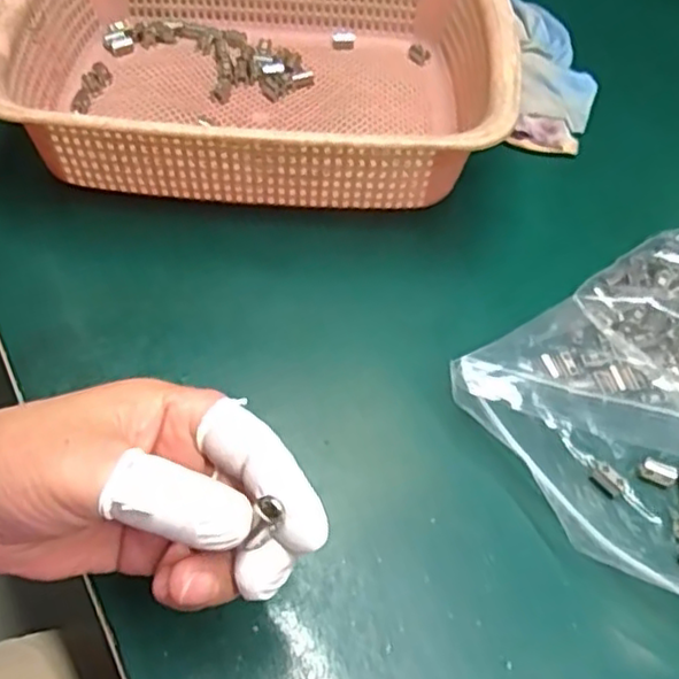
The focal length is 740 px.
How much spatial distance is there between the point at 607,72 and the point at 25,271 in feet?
1.461

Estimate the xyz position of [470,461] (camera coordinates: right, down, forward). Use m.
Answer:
(0.060, 0.056, 0.348)

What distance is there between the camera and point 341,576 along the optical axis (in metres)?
0.315

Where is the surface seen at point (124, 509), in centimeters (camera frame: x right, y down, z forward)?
(-6.1, 4.8, 20.8)

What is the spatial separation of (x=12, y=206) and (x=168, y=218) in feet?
0.322

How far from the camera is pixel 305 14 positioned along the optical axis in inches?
20.55

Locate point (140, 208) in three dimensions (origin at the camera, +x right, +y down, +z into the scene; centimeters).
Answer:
(-11.7, -7.7, 42.4)

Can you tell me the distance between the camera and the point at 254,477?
23.5 cm

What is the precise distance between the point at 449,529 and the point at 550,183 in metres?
0.239

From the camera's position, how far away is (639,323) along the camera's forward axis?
388 millimetres

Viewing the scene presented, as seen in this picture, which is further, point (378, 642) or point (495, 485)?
point (495, 485)

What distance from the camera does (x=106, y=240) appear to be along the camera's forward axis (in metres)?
0.413

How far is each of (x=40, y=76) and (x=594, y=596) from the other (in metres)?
0.412

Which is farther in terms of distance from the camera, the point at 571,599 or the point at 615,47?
the point at 615,47

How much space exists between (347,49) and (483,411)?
311mm

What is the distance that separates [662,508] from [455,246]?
0.556 ft

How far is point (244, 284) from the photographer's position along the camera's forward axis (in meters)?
0.399

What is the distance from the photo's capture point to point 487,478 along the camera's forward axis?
344mm

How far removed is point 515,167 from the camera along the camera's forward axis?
18.39 inches

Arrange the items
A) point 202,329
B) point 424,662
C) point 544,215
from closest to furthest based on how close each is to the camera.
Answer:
point 424,662 → point 202,329 → point 544,215

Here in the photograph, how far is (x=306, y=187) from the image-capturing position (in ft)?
1.327

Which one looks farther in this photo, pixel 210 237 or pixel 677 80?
pixel 677 80

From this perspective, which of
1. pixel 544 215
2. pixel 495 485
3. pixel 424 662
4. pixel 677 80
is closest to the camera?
pixel 424 662
